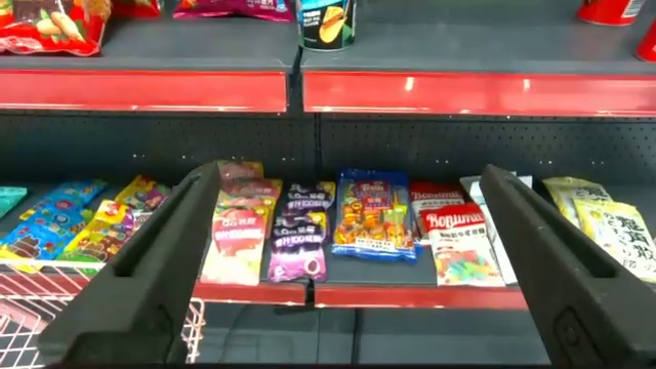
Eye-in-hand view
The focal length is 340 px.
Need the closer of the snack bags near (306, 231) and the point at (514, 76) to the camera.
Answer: The point at (514, 76).
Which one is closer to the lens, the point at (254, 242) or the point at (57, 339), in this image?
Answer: The point at (57, 339).
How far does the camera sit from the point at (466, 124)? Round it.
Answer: 71 cm.
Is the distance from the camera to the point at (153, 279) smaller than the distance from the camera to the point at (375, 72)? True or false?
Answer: True.
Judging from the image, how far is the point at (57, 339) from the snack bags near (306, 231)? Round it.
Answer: 62 cm.
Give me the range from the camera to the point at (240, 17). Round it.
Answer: 46 cm.
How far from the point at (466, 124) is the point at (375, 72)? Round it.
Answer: 46 cm.
